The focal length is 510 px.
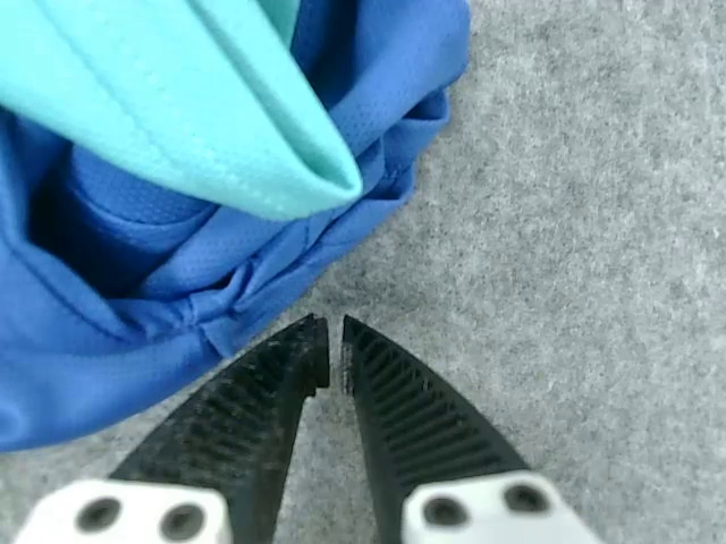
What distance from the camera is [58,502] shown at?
7.1cm

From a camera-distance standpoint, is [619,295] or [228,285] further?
[619,295]

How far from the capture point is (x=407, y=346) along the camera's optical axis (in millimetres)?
143

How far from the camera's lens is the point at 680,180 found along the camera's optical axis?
0.158 metres

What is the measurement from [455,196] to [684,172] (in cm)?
7.4

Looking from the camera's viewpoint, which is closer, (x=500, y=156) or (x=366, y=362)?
(x=366, y=362)

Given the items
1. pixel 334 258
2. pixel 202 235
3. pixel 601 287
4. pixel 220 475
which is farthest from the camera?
pixel 601 287

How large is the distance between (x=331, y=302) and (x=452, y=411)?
2.04 inches

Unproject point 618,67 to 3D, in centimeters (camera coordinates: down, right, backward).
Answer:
(-5.9, 7.8, -15.5)

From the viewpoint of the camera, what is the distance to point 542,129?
0.150 m

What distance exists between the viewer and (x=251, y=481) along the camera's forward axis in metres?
0.080

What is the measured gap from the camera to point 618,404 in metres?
0.153

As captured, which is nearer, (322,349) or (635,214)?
(322,349)

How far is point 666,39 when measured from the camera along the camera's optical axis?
158mm

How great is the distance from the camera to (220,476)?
0.081 metres

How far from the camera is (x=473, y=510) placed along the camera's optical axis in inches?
2.78

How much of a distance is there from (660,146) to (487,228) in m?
0.061

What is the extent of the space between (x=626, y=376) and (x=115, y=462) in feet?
0.472

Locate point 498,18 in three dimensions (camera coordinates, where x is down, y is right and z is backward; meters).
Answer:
(-0.071, 0.041, -0.149)

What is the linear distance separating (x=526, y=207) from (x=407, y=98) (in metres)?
0.057

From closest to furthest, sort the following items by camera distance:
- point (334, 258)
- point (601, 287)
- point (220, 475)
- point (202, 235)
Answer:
1. point (220, 475)
2. point (202, 235)
3. point (334, 258)
4. point (601, 287)

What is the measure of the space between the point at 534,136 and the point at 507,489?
10.7cm

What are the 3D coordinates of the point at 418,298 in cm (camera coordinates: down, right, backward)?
(0.9, 1.7, -14.3)
